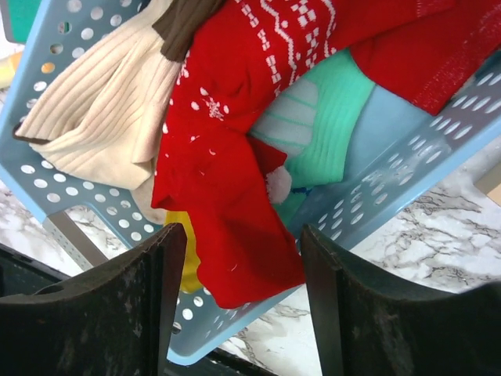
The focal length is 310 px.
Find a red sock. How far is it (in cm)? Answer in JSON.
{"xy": [423, 60], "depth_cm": 16.9}
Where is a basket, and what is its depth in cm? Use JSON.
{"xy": [404, 149], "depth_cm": 18.2}
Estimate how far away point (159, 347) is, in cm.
10.4
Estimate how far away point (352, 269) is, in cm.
8.5
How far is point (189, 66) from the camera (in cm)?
17.9
